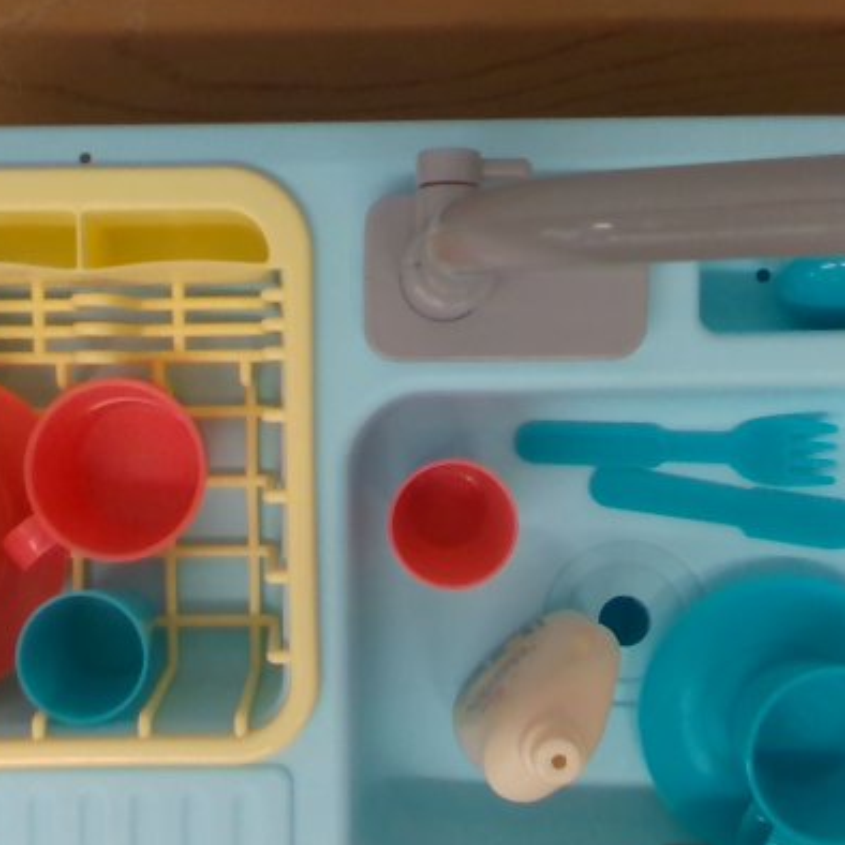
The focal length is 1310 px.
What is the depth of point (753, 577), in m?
0.461
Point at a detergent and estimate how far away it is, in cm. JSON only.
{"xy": [541, 695], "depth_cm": 39.1}
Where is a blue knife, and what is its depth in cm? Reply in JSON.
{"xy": [747, 515], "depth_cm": 45.8}
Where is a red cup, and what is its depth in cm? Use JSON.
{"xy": [453, 524], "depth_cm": 46.2}
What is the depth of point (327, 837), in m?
0.407
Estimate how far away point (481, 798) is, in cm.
46.2
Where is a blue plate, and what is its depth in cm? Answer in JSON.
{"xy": [700, 710], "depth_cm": 45.2}
